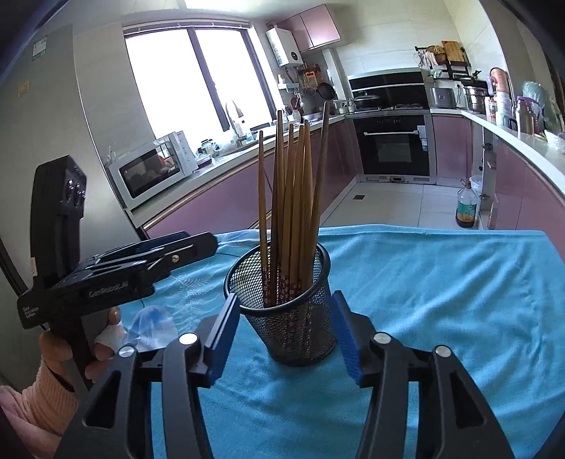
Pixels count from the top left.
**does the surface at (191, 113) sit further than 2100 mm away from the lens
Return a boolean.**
False

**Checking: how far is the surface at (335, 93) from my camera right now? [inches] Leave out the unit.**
89.4

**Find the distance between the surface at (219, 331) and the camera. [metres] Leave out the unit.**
0.086

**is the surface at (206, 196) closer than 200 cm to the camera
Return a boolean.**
True

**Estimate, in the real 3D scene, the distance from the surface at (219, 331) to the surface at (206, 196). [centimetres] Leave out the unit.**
93.2

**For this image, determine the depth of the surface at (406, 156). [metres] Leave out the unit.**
1.843

